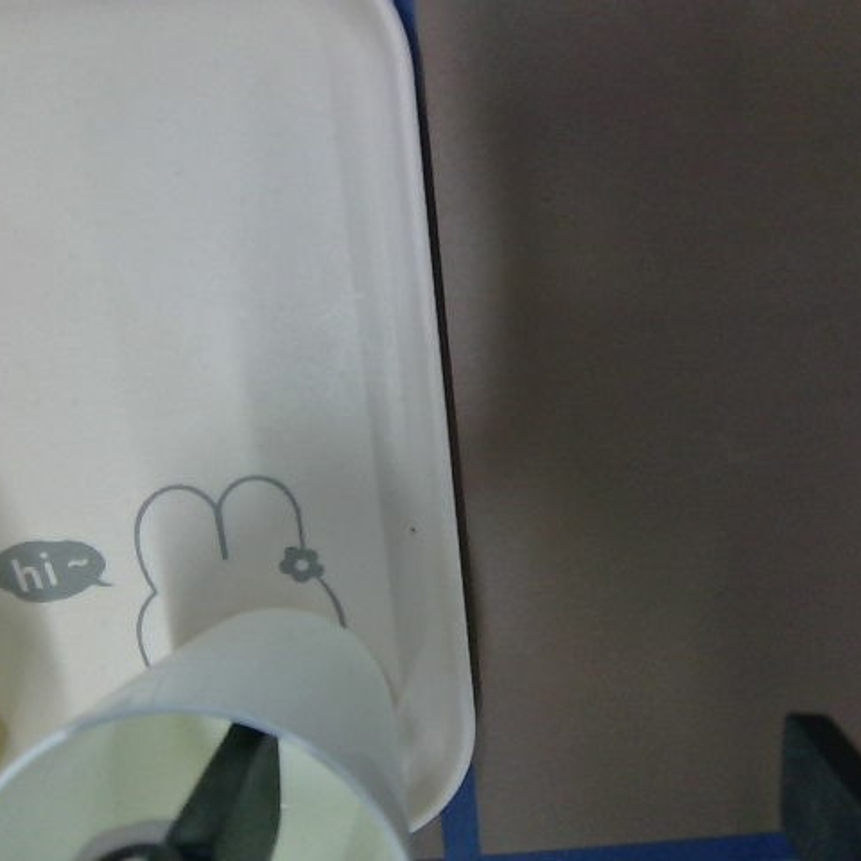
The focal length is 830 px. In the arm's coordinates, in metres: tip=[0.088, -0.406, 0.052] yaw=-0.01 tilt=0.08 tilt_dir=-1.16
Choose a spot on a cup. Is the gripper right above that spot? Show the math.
Cup: at (282, 673)
Going straight down, the gripper lands at: (516, 614)
Error right in the image ≈ -0.053 m
Error up in the image ≈ 0.003 m
Image right, in the arm's axes = (cos(yaw), sin(yaw)) = (cos(-0.01), sin(-0.01)) = (1.000, -0.010)
Image up, in the arm's axes = (-sin(yaw), cos(yaw)) = (0.010, 1.000)
Move = error right × image right + error up × image up = -0.053 × (1.000, -0.010) + 0.003 × (0.010, 1.000) = (-0.053, 0.004) m
Goal = tip + move = (0.088, -0.406) + (-0.053, 0.004) = (0.035, -0.402) m
Distance to move = √((-0.053)² + 0.004²) = 0.053 m
Lined up (within 0.02 m)? 0.053 ≥ 0.02, so no
